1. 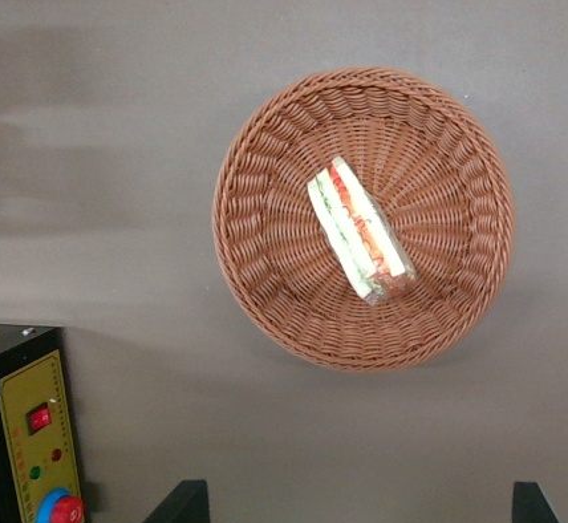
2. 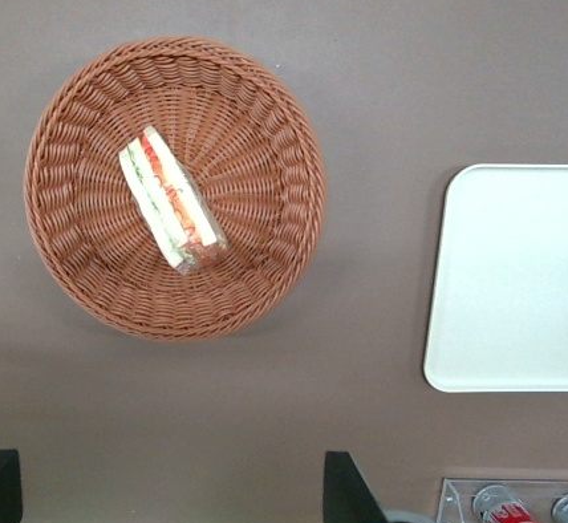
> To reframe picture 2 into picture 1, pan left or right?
Left
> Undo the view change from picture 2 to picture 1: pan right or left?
Right
